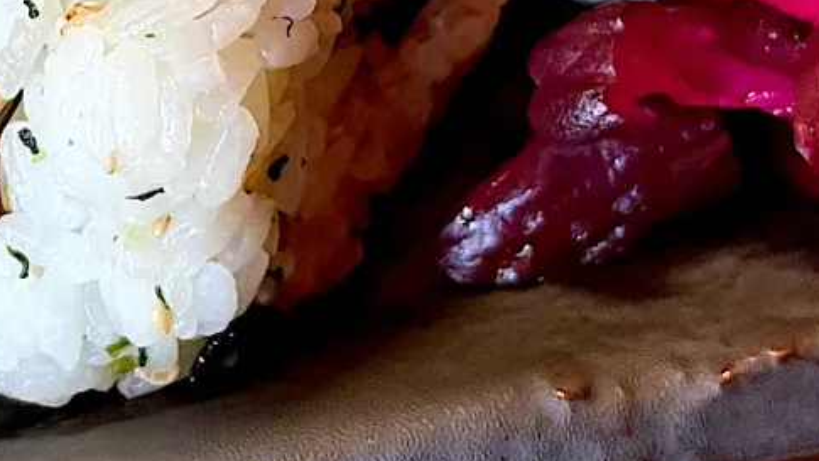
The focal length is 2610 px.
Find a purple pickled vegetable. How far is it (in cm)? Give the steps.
Position in the image: (588, 198)
Endpoints: (441, 260), (728, 137)
Size in pixels = sqrt((728 - 441)**2 + (260 - 137)**2) = 312 px
Actual size ~ 2.6 cm
Depth = focal length * actual size / size in pixels = 2610 * 2.6 / 312 = 21.8 cm
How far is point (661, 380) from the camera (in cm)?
19.7
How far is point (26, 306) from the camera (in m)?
0.206
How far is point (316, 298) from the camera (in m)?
0.221
